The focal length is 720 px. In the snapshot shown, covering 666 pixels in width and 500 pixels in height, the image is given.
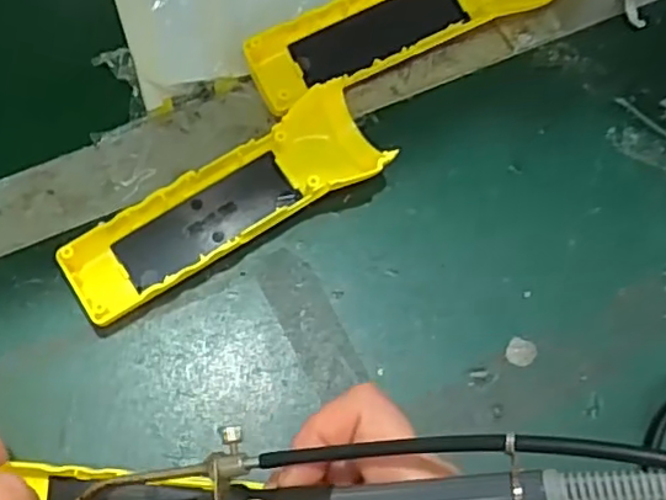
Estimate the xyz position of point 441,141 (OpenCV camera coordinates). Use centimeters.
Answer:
(5.3, -5.5, 39.4)

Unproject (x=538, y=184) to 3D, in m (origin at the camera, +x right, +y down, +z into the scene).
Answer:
(0.099, -0.032, 0.391)

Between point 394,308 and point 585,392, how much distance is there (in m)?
0.093

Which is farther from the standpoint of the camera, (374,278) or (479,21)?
(479,21)

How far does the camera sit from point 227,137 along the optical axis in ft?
1.233

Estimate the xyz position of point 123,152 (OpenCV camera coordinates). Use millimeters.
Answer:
(-107, -50, 358)

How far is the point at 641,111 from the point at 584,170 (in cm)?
4.7

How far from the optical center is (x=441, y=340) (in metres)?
0.355

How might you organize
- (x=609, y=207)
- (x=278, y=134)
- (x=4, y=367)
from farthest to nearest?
(x=609, y=207) > (x=278, y=134) > (x=4, y=367)

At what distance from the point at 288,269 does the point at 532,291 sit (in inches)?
4.62

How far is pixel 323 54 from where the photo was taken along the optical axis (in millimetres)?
391

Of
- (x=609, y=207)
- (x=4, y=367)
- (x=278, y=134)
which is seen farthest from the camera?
(x=609, y=207)

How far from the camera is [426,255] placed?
0.370 metres

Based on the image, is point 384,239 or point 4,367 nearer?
point 4,367

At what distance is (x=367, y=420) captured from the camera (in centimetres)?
24.4

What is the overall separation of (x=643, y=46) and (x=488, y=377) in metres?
0.204

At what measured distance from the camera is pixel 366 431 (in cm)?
24.3

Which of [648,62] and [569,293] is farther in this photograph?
[648,62]

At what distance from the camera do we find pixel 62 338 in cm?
32.4

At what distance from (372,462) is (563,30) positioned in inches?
11.05

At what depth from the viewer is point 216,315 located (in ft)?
1.114

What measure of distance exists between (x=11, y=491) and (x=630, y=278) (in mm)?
301

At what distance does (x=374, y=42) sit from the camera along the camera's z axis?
390 millimetres
